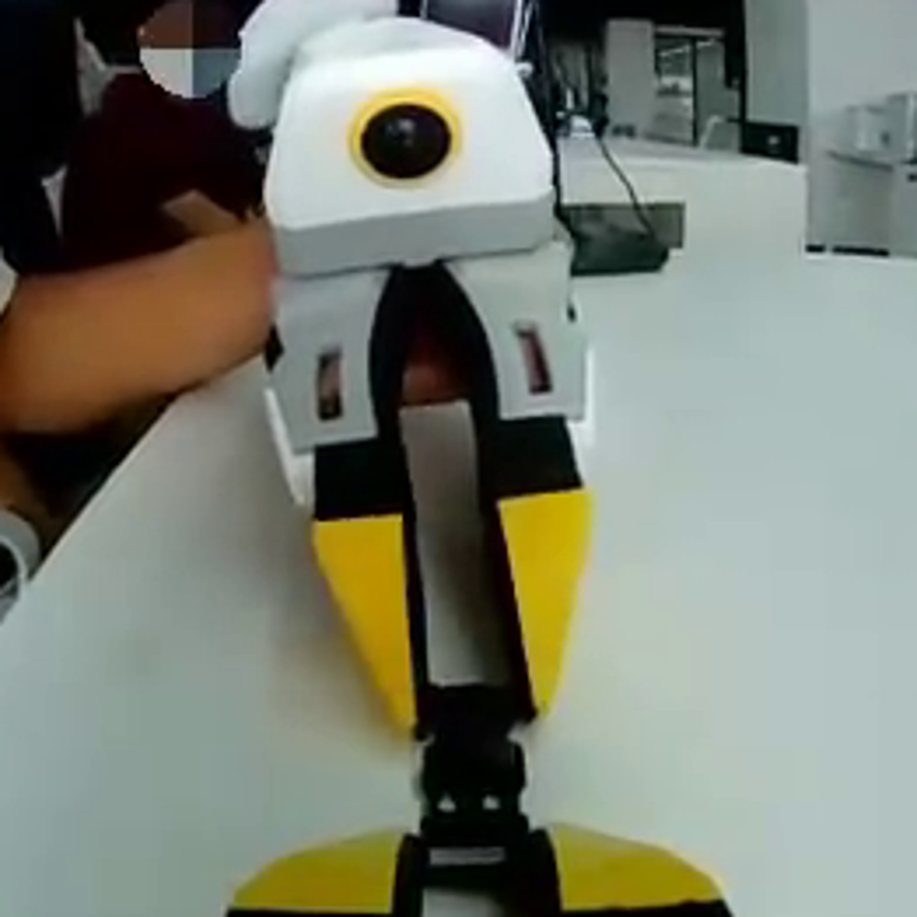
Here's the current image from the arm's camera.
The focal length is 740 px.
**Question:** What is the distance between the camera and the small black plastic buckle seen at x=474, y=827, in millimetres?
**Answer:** about 129 mm

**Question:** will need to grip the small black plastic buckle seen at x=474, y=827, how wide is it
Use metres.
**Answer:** about 0.020 m

